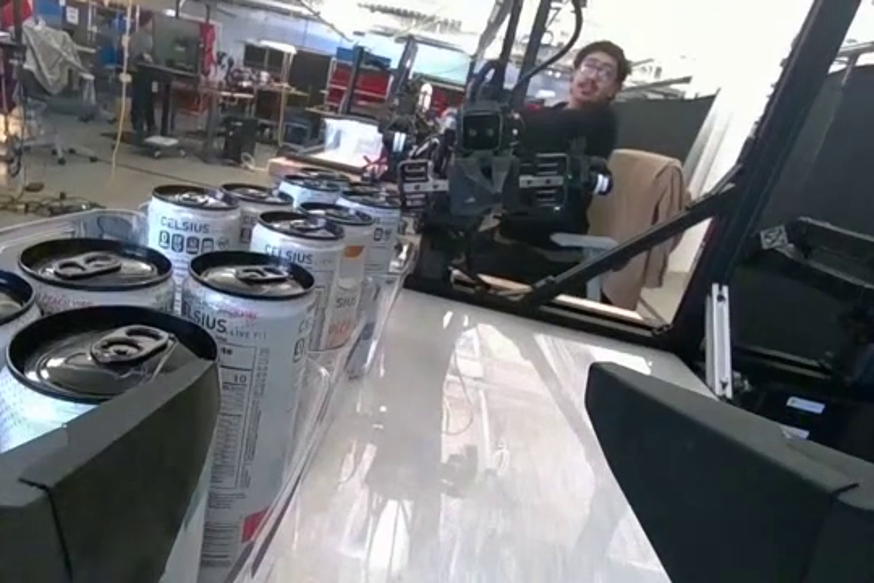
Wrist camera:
How far to the side of the end effector does the soda can @ (250, 298) lie? Use a full sentence.
=> The lateral move that lines the hand up with the soda can @ (250, 298) is 0.055 m left.
Tell me the distance between the camera and the soda can @ (250, 298). Tell me briefly.
=> The depth of the soda can @ (250, 298) is 0.208 m.
